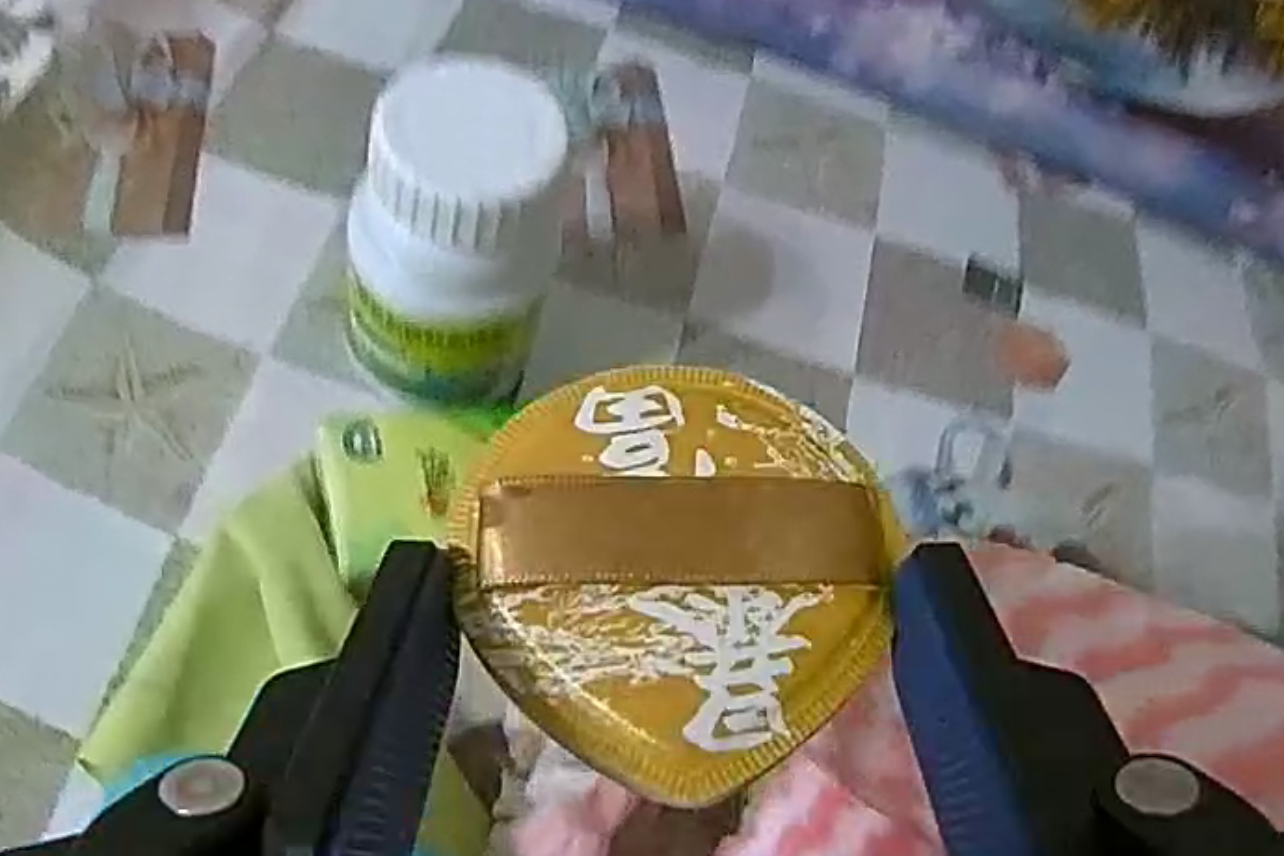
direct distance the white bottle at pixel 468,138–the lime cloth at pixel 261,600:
0.134 m
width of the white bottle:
0.056 m
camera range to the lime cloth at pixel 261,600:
0.285 m
